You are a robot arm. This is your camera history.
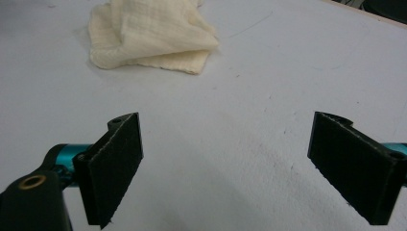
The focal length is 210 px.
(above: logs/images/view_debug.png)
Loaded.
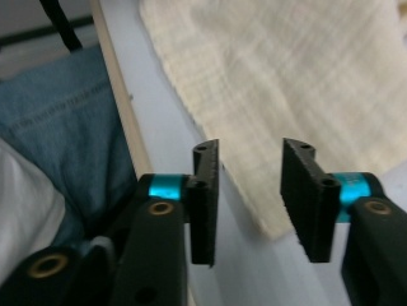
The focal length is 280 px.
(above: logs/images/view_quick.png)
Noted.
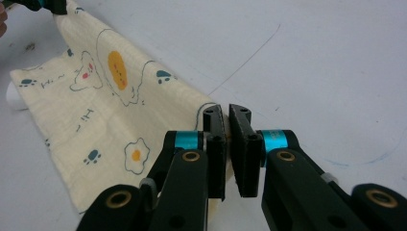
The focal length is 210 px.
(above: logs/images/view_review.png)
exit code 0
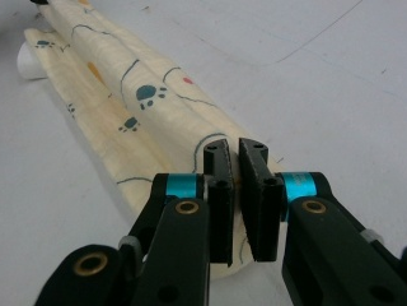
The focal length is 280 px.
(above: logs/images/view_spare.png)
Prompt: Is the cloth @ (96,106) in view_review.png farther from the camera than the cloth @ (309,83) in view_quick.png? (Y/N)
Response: Y.

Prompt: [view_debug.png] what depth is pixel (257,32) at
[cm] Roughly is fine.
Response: Approximately 29 cm.

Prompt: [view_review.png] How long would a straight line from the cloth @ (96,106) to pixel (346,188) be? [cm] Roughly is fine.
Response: Approximately 23 cm.

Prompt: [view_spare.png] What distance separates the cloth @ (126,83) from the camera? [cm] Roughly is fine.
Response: Approximately 16 cm.

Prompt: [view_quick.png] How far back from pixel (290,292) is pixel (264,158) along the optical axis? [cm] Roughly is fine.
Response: Approximately 3 cm.

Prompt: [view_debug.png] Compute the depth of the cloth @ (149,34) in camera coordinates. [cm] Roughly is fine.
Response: Approximately 21 cm.

